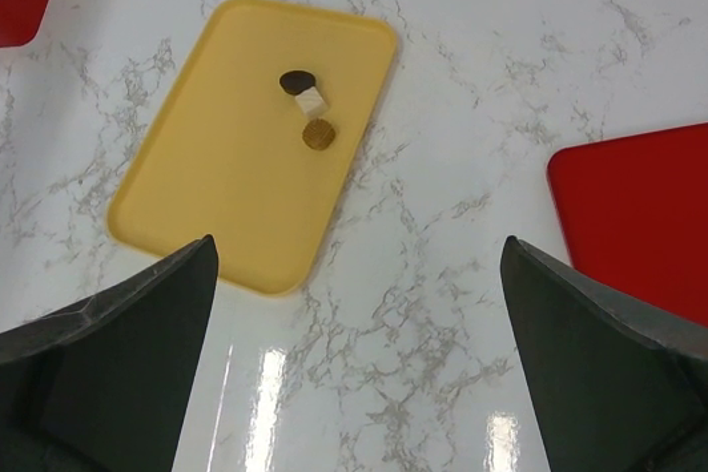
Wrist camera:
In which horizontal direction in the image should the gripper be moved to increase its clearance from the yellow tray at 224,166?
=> right
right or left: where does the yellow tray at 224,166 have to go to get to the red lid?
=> right
